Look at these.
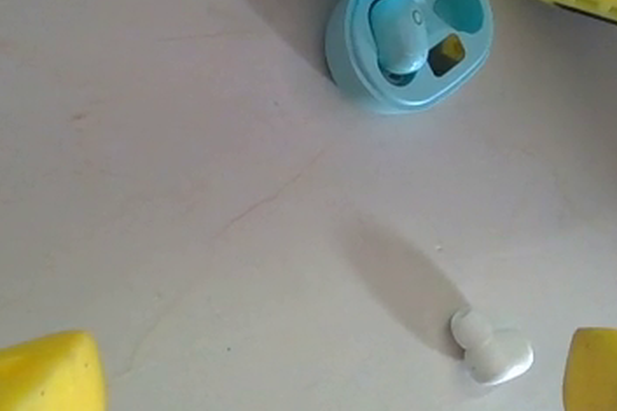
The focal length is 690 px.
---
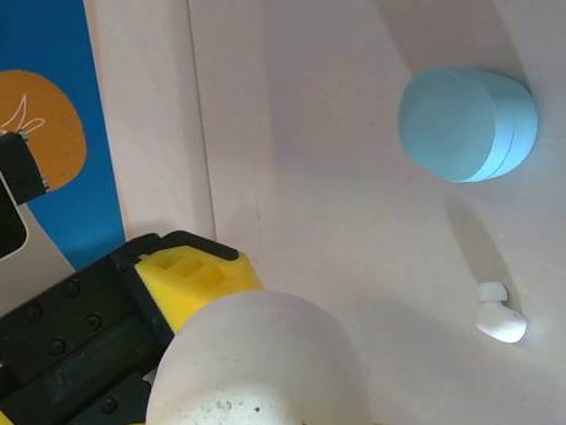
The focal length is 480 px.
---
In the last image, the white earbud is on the right.
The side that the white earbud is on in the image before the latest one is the right.
